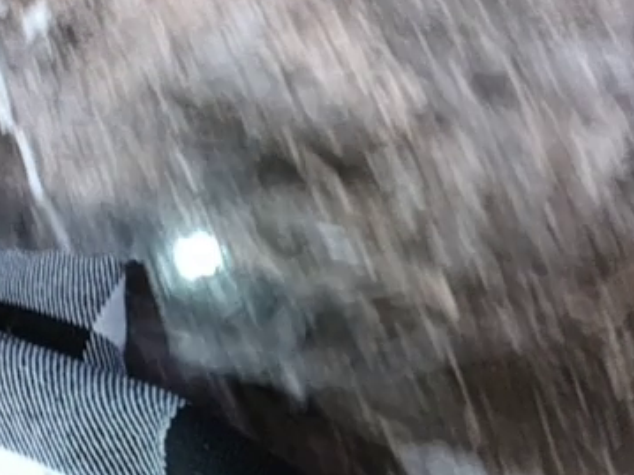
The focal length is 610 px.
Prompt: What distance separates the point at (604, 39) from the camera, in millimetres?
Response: Depth: 95 mm.

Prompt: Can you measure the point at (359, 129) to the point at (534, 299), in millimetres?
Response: They're about 42 mm apart.

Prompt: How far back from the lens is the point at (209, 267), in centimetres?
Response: Looks like 11.1 cm.

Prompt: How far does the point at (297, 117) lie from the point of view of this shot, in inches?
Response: Roughly 4.3 in.

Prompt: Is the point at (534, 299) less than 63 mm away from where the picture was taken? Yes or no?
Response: No.

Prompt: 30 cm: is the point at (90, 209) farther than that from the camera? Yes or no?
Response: No.

